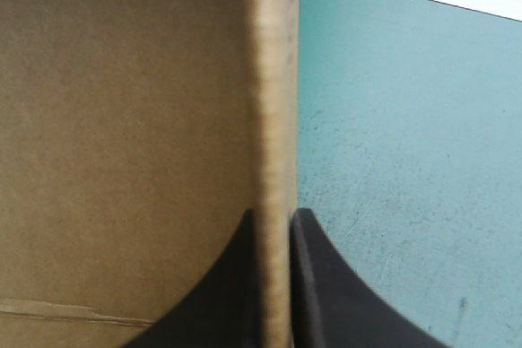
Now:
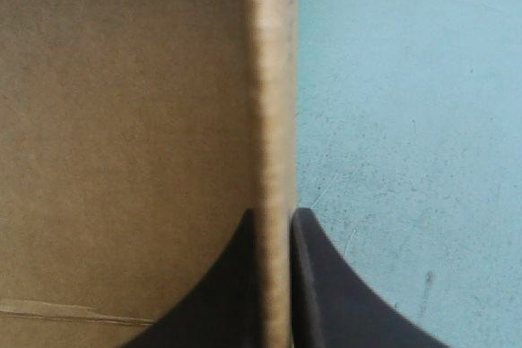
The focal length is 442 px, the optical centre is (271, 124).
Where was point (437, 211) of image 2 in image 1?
[470, 241]
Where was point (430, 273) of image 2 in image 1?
[463, 299]
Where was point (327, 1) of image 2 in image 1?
[367, 43]
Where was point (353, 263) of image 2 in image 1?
[389, 285]
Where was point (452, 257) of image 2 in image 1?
[485, 286]
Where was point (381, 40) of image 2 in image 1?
[418, 80]
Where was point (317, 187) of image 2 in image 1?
[356, 212]
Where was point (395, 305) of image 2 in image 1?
[429, 328]
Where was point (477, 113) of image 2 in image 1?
[510, 151]
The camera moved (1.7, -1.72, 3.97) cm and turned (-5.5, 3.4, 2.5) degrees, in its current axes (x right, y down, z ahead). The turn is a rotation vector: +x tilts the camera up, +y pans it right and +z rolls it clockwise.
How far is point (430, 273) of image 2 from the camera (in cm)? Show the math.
Match in image 1: (463, 299)
Lens distortion: small
With the camera's turn undone = (463, 299) rotated by (5.5, -3.4, -2.5) degrees = (433, 241)
Parallax in y = 241 - 273 = -32 px
Pixels from centre = 241 - 124 = 117 px
Depth = (focal length × move down - pixels from centre × move ahead) / parallax = (442 × (-1.72) - 117 × 3.97) / (-32) = (-760.24 - 464.49) / (-32) = -1224.73 / (-32) = 38.3 cm
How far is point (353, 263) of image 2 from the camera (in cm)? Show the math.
Match in image 1: (389, 285)
Lens distortion: small
With the camera's turn undone = (389, 285) rotated by (5.5, -3.4, -2.5) degrees = (364, 232)
Parallax in y = 232 - 263 = -31 px
Pixels from centre = 232 - 124 = 108 px
Depth = (focal length × move down - pixels from centre × move ahead) / parallax = (442 × (-1.72) - 108 × 3.97) / (-31) = (-760.24 - 428.76) / (-31) = -1189 / (-31) = 38.4 cm
